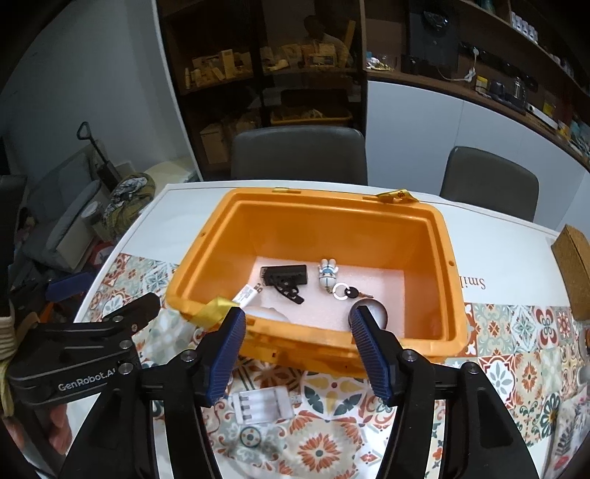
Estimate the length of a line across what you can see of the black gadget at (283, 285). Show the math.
Physical size ≈ 6.0 cm
Opposite edges: (267, 286), (306, 284)
Size in pixels = √((306 - 267)² + (286 - 284)²) = 39 px
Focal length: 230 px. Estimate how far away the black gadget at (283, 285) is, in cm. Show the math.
Distance = focal length × physical size / size in pixels = 230 × 6.0 / 39 = 35.4 cm
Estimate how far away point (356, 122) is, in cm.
88.5
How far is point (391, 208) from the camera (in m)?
0.270
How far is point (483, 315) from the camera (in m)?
0.291
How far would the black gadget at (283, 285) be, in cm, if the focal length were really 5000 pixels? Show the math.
Distance = focal length × physical size / size in pixels = 5000 × 6.0 / 39 = 769.2 cm
